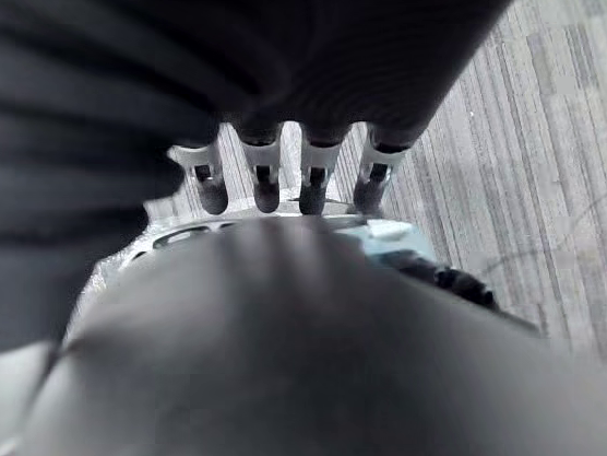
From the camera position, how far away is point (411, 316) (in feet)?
0.340

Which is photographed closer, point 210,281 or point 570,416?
point 570,416

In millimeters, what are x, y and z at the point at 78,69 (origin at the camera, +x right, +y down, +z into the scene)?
(-34, -24, 50)

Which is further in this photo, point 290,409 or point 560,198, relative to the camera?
point 560,198

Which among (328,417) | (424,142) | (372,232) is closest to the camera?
(328,417)

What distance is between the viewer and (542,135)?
0.615m

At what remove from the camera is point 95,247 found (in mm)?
61

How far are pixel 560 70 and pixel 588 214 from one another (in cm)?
24.7

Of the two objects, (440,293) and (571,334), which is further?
(571,334)

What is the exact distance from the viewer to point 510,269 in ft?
2.098

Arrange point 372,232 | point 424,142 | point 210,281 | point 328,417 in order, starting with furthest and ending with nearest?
point 424,142 > point 372,232 > point 210,281 > point 328,417

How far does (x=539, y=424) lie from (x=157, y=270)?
11.7cm

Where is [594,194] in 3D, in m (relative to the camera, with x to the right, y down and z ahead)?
(0.484, -0.056, 0.611)

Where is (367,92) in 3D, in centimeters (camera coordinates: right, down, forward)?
(1.5, -3.1, 8.1)

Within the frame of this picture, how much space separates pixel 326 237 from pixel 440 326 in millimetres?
61

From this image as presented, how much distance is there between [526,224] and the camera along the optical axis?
0.626 metres

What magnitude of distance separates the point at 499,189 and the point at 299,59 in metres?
0.645

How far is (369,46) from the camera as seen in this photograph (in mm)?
68

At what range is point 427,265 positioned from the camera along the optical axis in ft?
0.430

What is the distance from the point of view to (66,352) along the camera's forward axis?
86mm

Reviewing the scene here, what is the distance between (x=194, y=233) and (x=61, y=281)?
0.284 feet

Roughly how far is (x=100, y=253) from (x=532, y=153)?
2.326ft

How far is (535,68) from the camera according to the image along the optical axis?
606 mm
